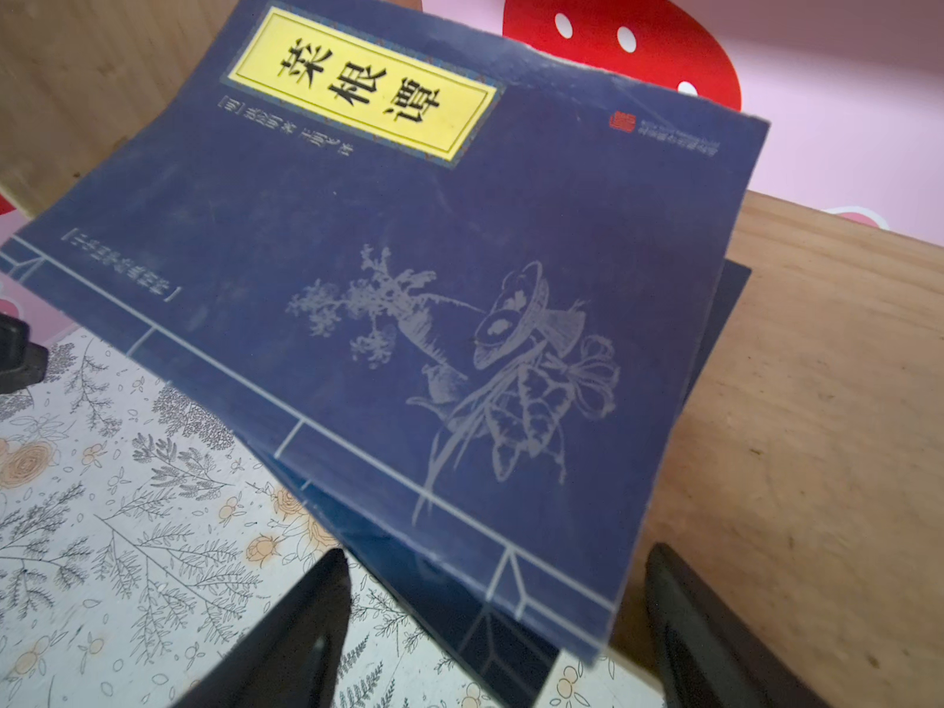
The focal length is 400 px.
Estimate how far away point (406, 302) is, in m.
0.103
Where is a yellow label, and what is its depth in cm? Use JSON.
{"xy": [328, 72], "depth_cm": 13.2}
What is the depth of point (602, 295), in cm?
10.2
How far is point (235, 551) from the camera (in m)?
0.303
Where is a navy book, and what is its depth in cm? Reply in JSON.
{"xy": [403, 239], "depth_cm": 11.1}
